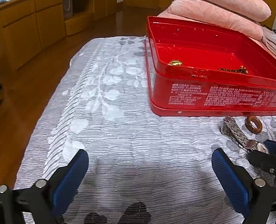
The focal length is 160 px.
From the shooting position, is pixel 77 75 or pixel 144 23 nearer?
pixel 77 75

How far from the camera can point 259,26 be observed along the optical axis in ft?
2.174

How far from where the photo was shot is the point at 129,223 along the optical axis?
4.06 inches

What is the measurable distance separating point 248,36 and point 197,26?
73.7 cm

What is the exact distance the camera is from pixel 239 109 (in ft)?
0.583

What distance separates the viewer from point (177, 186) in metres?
0.127

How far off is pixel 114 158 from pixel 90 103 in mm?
83

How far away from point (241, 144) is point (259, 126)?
5.0 centimetres

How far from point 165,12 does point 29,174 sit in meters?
1.014

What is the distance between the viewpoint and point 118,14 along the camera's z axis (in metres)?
2.482

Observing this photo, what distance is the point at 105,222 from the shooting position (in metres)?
0.103

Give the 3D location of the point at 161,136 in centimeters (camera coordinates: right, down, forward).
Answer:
(2.4, 2.7, 16.5)

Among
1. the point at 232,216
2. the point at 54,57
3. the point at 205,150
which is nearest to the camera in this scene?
the point at 232,216

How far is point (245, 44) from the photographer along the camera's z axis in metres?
0.291

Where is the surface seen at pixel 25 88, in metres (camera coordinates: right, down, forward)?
(-0.873, -0.165, 0.976)

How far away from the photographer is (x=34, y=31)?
107.4 cm

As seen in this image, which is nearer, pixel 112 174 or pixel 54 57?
pixel 112 174

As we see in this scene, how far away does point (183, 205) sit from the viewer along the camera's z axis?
0.113 m

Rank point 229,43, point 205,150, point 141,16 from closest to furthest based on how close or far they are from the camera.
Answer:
point 205,150 → point 229,43 → point 141,16

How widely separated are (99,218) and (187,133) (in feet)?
0.410

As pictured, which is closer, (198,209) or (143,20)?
(198,209)

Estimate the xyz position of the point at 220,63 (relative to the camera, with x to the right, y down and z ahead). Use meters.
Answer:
(0.178, -0.104, 0.297)

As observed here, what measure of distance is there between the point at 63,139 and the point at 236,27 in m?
1.007
